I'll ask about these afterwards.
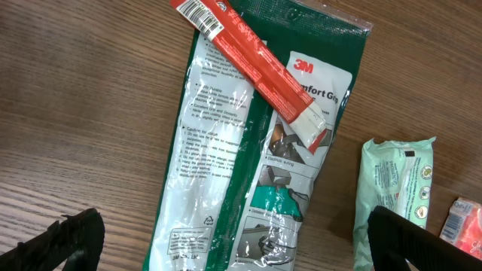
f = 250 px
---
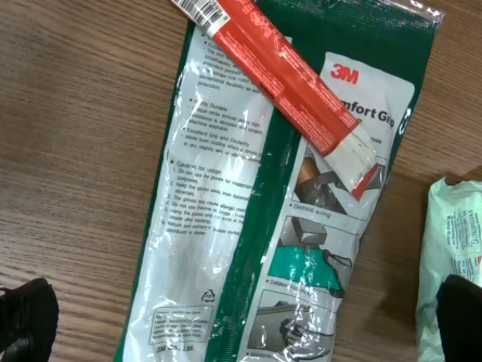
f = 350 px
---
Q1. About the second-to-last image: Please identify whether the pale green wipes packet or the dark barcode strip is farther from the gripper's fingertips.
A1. The pale green wipes packet

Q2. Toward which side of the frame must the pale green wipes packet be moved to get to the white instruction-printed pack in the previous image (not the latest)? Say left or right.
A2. Left

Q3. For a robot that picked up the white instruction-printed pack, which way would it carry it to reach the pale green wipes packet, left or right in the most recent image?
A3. Right

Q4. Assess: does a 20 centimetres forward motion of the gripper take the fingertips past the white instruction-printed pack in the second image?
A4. Yep

